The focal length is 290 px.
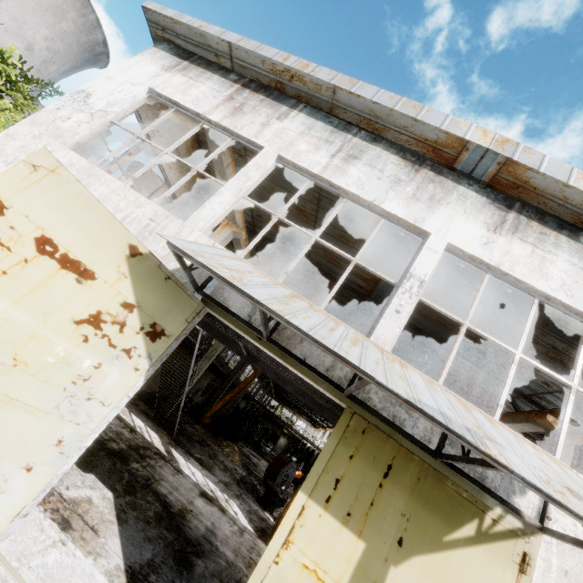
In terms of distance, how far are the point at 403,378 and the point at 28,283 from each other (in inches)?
177

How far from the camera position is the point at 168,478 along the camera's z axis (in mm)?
8992

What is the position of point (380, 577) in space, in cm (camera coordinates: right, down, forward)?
(107, 345, 352)

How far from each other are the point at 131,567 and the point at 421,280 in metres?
6.92

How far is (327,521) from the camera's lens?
12.3ft

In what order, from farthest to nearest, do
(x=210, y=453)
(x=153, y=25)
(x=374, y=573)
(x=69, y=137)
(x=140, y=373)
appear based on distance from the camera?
1. (x=210, y=453)
2. (x=153, y=25)
3. (x=69, y=137)
4. (x=140, y=373)
5. (x=374, y=573)

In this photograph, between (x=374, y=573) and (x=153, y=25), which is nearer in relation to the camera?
(x=374, y=573)

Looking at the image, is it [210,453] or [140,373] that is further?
[210,453]

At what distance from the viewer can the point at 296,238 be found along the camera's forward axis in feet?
41.8

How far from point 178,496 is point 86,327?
710 cm

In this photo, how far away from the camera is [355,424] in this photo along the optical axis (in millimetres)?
4230

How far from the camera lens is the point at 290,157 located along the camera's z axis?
656cm

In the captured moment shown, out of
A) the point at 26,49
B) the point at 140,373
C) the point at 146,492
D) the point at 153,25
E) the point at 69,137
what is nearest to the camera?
the point at 140,373

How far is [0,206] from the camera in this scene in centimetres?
304

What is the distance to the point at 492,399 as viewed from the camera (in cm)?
1330

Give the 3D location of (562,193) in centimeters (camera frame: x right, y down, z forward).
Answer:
(539, -195, 579)

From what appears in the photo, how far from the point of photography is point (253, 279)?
4176 mm

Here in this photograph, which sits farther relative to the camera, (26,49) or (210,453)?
(26,49)

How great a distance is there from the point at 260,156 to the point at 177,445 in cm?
1230

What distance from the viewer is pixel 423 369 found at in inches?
601

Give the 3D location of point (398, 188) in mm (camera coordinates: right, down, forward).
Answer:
(2301, -2222, 6266)

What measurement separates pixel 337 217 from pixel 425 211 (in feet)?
14.6

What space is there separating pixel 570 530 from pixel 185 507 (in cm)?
829
